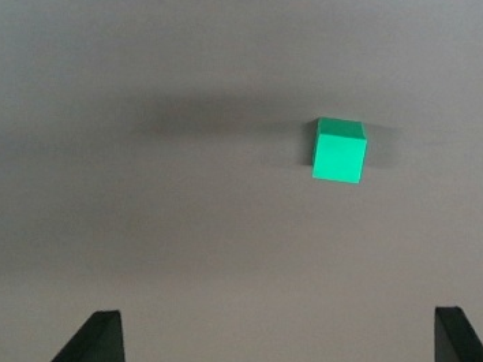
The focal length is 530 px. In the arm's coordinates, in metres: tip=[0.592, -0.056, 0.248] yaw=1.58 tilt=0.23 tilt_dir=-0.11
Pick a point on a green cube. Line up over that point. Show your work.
Green cube: pixel (340, 149)
Where the gripper would land: (305, 88)
Gap right in the picture ≈ 0.027 m
Gap up in the picture ≈ -0.036 m
Picture right, in the arm's axes = (cos(yaw), sin(yaw)) = (cos(1.58), sin(1.58)) = (-0.009, 1.000)
Picture up, in the arm's axes = (-sin(yaw), cos(yaw)) = (-1.000, -0.009)
Move = gap right × picture right + gap up × picture up = 0.027 × (-0.009, 1.000) + (-0.036) × (-1.000, -0.009) = (0.036, 0.027) m
Target = tip + move = (0.592, -0.056) + (0.036, 0.027) = (0.628, -0.029) m
Distance to move = √(0.036² + 0.027²) = 0.045 m
Lined up before the move (within 0.02 m)? 0.045 ≥ 0.02, so no
